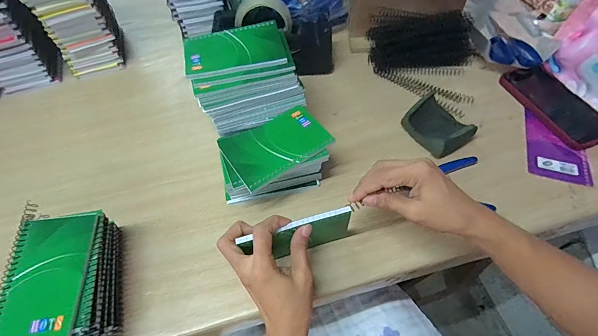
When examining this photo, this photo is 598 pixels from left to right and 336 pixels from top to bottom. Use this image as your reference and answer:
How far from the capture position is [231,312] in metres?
0.40

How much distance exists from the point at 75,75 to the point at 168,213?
1.240 feet

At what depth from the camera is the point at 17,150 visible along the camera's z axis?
0.56 meters

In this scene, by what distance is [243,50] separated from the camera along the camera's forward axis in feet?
1.46

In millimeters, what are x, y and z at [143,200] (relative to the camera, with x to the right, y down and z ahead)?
(-229, 48, 487)

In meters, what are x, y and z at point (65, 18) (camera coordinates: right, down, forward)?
(-0.395, -0.253, 0.554)

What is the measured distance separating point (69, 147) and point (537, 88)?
0.80m

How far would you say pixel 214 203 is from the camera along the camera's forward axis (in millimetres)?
478

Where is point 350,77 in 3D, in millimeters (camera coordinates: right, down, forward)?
(92, -163, 615)

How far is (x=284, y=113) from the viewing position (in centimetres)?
47.8

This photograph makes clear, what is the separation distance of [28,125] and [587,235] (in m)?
1.15

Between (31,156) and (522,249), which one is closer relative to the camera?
(522,249)

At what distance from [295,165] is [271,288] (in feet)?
0.51

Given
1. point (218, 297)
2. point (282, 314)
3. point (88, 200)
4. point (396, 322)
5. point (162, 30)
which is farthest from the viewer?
point (162, 30)

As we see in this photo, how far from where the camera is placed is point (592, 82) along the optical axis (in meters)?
0.55

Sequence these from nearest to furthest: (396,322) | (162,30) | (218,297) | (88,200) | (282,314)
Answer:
(282,314) < (218,297) < (88,200) < (396,322) < (162,30)

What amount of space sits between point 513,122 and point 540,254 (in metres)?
0.28

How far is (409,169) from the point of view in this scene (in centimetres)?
34.6

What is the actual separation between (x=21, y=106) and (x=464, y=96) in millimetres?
795

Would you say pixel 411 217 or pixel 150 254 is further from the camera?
pixel 150 254

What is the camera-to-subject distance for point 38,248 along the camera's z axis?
36.0 centimetres

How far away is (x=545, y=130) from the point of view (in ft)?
1.79
